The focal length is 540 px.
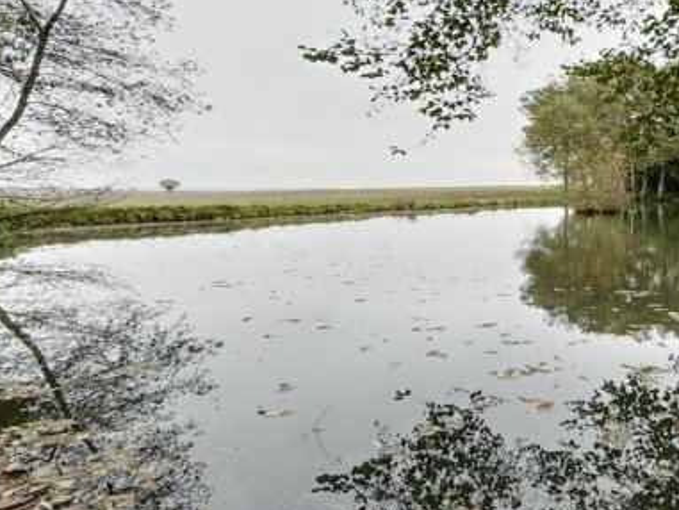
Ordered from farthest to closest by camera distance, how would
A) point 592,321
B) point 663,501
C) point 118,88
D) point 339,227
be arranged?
point 339,227, point 118,88, point 592,321, point 663,501

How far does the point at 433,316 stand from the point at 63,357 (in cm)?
516

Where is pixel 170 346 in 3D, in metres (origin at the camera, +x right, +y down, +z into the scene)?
(-2.12, 1.22, 8.26)

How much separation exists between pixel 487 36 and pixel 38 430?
6.20m

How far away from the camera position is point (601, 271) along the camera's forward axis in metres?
12.3

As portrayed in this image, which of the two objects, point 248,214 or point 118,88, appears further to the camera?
point 248,214

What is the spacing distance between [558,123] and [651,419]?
35.5 meters

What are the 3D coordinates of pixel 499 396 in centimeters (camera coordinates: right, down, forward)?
(173, 146, 541)

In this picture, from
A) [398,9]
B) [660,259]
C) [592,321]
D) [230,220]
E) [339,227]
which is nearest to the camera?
[398,9]

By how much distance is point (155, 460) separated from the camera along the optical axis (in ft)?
15.7

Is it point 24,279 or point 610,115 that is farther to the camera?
point 610,115

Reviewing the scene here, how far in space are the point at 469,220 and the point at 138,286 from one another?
2488 centimetres

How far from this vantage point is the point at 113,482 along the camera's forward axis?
14.6 ft

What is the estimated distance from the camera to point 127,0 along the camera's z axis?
593 inches

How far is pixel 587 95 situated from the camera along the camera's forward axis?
34972 mm

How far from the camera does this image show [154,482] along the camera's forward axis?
4434 millimetres

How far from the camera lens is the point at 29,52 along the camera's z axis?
15524 mm

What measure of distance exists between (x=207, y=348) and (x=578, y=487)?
5606 millimetres

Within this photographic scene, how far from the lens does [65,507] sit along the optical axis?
13.5 feet

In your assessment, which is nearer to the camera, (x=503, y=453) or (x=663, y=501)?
(x=663, y=501)

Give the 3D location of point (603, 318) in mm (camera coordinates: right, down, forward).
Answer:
(4400, 1044, 8134)

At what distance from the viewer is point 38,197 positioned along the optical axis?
17.1 m

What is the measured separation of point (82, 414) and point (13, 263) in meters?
13.7
